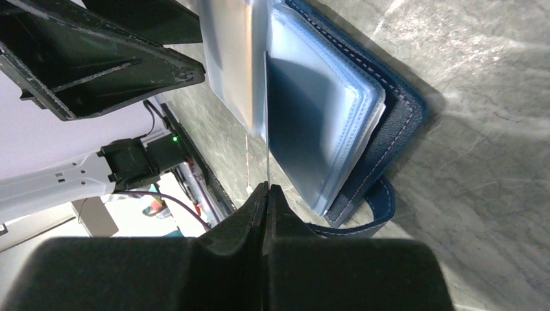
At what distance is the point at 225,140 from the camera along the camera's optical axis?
311mm

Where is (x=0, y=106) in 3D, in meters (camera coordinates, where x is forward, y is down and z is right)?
(0.585, -0.100, -0.587)

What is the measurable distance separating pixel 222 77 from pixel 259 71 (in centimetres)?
4.5

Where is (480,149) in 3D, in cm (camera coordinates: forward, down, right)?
(7.9, -0.1, 5.7)

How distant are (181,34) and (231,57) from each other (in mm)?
69

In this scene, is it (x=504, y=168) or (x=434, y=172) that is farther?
(x=434, y=172)

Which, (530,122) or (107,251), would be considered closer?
(107,251)

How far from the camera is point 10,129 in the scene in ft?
2.05

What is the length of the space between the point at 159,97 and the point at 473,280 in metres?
0.63

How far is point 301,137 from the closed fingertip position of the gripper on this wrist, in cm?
3.3

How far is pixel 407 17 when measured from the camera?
0.261ft

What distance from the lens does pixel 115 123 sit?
30.46 inches

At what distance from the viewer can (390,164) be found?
10.7 cm

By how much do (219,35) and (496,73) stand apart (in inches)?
5.40

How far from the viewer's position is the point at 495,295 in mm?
97

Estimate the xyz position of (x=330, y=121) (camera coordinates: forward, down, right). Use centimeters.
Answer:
(11.1, -1.3, 2.0)

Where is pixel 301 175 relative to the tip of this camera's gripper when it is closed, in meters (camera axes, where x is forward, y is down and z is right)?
(0.010, -0.006, 0.018)

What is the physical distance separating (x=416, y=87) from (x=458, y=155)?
0.97 inches

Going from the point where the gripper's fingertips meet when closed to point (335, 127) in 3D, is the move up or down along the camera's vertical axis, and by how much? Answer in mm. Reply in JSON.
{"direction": "up", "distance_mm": 29}

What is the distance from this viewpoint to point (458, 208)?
9.4 centimetres

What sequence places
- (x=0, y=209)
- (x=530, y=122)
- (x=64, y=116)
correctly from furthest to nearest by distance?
(x=0, y=209) → (x=64, y=116) → (x=530, y=122)

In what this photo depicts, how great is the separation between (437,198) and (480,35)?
5.6 centimetres

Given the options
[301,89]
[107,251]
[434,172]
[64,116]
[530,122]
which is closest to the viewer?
[107,251]

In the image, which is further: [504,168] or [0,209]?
[0,209]

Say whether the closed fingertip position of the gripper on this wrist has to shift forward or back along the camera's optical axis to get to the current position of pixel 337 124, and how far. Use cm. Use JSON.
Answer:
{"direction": "back", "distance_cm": 4.2}

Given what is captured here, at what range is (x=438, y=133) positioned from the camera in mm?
88

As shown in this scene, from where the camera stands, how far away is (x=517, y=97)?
6.6 cm
